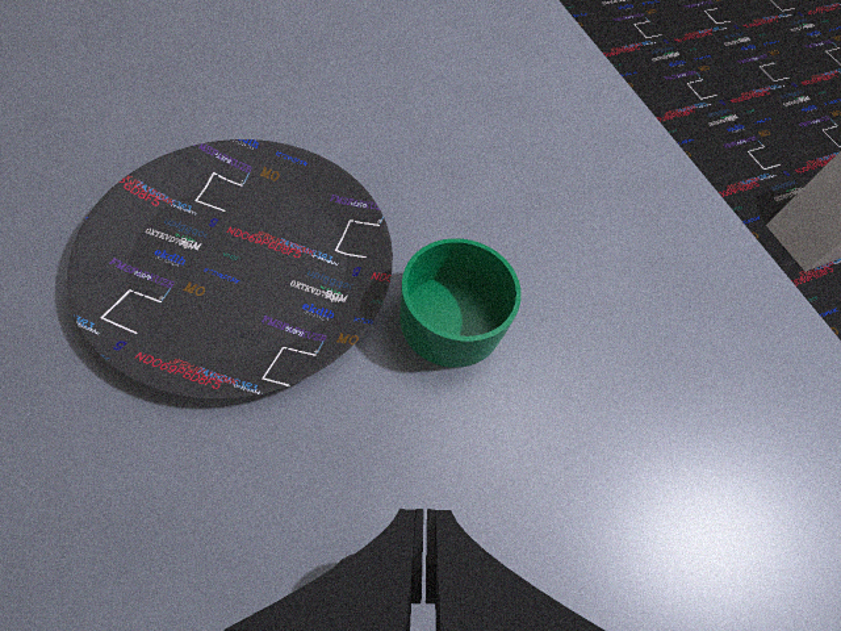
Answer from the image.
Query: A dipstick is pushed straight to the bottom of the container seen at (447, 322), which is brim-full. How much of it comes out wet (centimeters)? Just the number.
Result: 4.2
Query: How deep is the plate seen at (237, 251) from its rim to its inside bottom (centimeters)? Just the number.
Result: 1.2
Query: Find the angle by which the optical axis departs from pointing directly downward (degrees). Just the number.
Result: 30
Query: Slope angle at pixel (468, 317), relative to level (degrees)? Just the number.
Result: 0
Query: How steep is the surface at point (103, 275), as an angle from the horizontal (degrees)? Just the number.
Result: 20
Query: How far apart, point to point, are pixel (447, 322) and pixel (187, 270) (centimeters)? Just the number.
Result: 19.2
